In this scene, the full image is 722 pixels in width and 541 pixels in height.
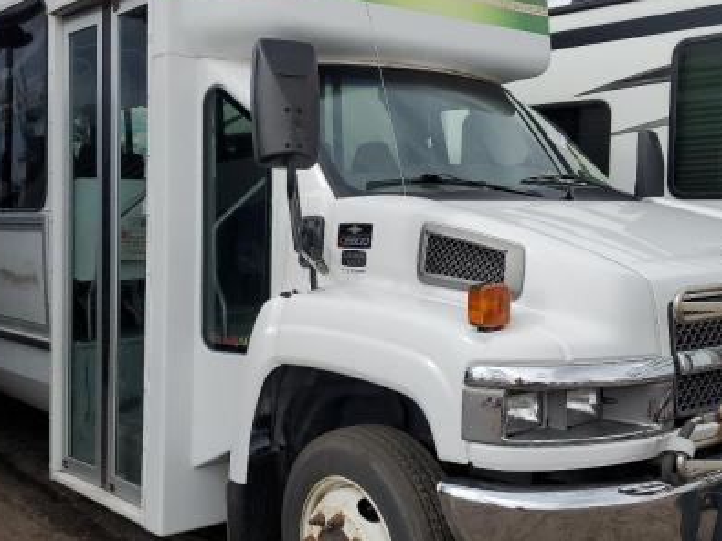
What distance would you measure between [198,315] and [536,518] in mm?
1828

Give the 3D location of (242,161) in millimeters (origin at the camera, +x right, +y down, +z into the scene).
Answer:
(-482, -440, 4192)

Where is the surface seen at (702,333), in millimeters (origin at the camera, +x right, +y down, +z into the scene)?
(1116, 206, 3361)

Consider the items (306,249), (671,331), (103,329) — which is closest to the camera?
(671,331)

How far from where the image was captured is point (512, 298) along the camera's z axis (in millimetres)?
3295

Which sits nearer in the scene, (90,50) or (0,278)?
(90,50)

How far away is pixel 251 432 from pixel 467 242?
3.73 ft

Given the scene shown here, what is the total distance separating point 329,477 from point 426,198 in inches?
41.7

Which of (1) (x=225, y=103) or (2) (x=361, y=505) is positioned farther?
(1) (x=225, y=103)

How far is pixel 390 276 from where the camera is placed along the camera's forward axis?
3.62 m

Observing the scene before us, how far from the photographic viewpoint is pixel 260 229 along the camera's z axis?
4132 mm

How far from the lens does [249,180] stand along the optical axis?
13.7 feet

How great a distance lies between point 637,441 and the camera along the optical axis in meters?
3.11

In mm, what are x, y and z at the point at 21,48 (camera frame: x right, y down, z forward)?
(-1882, -1228, 5734)

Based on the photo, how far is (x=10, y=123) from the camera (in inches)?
233

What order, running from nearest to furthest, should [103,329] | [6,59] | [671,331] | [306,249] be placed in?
[671,331] < [306,249] < [103,329] < [6,59]

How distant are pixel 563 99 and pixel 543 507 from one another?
5.03m

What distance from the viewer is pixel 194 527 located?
4368 millimetres

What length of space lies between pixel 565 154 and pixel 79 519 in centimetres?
306

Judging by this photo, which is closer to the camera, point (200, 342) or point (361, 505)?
point (361, 505)

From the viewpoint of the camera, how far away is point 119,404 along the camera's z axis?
187 inches

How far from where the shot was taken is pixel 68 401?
5107 mm

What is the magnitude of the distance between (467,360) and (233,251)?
1.48 m
